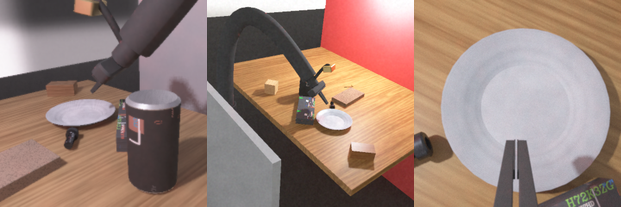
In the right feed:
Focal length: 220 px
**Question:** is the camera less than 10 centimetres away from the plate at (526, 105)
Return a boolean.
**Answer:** false

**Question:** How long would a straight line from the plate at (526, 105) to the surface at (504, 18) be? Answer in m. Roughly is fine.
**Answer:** 0.11 metres

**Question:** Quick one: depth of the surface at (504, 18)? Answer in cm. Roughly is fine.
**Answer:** 26 centimetres

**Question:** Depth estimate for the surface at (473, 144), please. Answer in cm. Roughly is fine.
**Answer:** 21 centimetres

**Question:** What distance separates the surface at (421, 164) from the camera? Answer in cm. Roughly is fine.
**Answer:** 21 centimetres

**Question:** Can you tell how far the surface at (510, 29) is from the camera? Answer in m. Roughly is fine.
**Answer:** 0.24 metres

